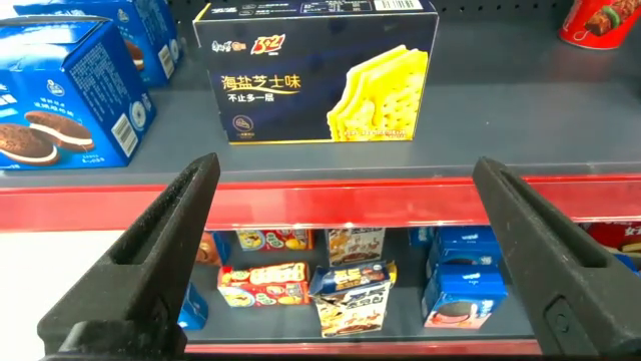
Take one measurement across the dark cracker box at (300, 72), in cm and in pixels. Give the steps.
True size ≈ 15.7 cm
Opposite edges: (208, 72), (427, 72)
Apparent size = 427 - 208 = 219 px
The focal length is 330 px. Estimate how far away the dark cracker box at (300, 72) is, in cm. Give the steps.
Distance = focal length × true size / apparent size = 330 × 15.7 / 219 = 23.7 cm
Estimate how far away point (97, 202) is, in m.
0.26
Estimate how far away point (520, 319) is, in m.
0.57
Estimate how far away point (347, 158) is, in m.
0.26
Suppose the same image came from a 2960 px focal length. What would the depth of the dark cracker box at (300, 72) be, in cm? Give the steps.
Distance = focal length × true size / apparent size = 2960 × 15.7 / 219 = 212.2 cm
